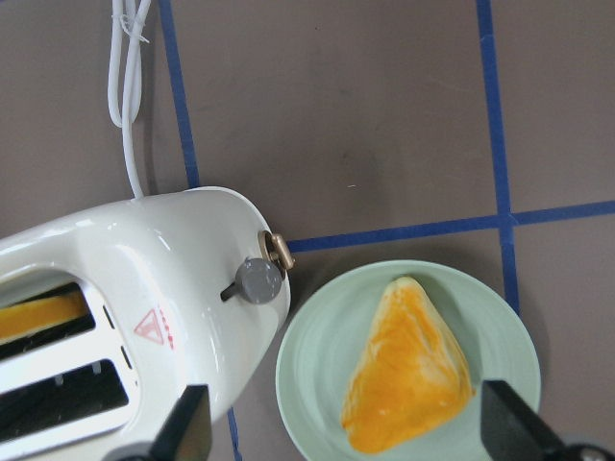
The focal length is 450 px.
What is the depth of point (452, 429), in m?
0.359
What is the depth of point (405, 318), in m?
0.317
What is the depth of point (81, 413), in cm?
23.4
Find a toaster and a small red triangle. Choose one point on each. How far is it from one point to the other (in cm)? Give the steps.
Toaster: at (131, 379), depth ~ 21.8 cm
Small red triangle: at (148, 328), depth ~ 20.8 cm
Offset across the image ~ 3.0 cm
Depth offset = 21.8 - 20.8 = 1.0 cm
Total distance = sqrt(offset across the image**2 + depth offset**2) = sqrt(3.0**2 + 1.0**2) = 3.2 cm
